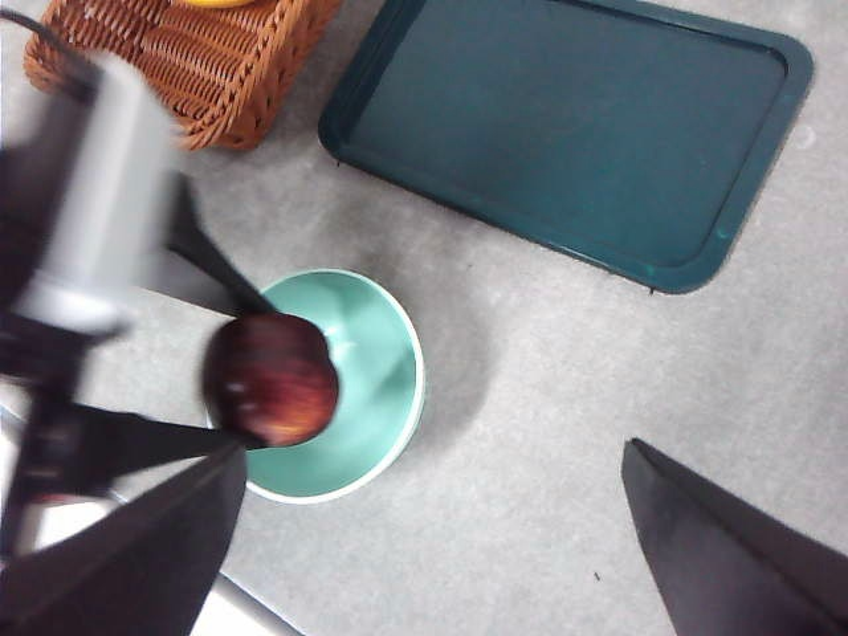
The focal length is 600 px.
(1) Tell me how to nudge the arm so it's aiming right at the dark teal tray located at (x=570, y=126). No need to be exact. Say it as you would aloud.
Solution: right: eighty-two millimetres, then up: forty-eight millimetres
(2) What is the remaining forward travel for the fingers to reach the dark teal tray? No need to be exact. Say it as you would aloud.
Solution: two hundred seventy-five millimetres
